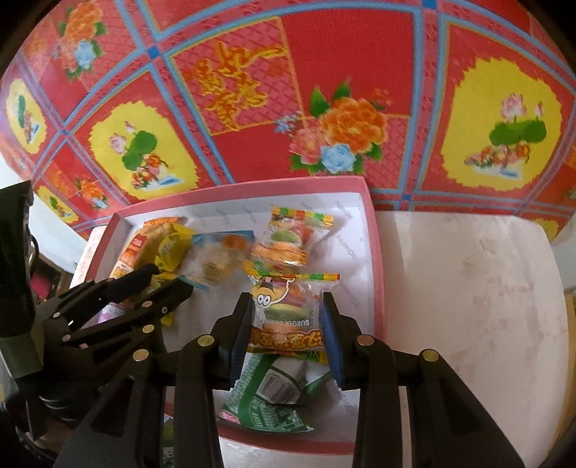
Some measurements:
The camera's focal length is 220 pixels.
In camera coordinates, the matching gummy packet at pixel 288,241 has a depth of 0.144 m.
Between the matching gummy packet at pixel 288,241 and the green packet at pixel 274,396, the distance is 0.094 m.
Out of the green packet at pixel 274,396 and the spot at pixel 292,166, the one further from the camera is the spot at pixel 292,166.
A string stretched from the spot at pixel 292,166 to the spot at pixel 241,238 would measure 0.066 m.
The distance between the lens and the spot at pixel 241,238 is 0.166 m.
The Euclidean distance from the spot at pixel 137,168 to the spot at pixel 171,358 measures 0.177 m.
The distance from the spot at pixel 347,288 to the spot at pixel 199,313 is 0.111 m.
